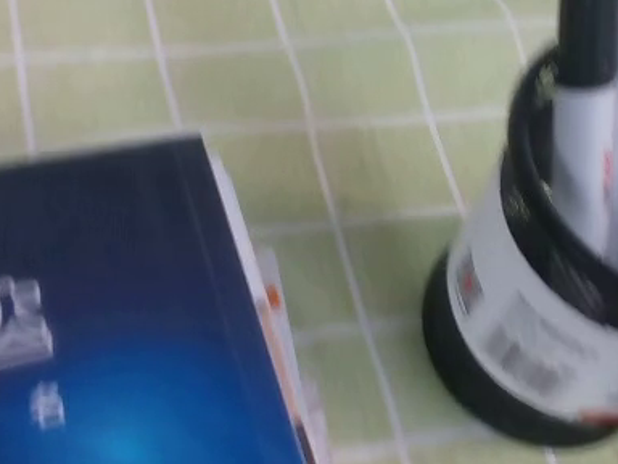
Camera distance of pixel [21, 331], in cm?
I'd estimate 23.5 centimetres.
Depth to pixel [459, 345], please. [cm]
It's about 29.8 centimetres away.
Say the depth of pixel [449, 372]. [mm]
308 millimetres or so.
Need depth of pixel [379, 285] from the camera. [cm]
Its depth is about 33.0 centimetres.
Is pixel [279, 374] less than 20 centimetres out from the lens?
No.
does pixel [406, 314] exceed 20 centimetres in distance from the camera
Yes.
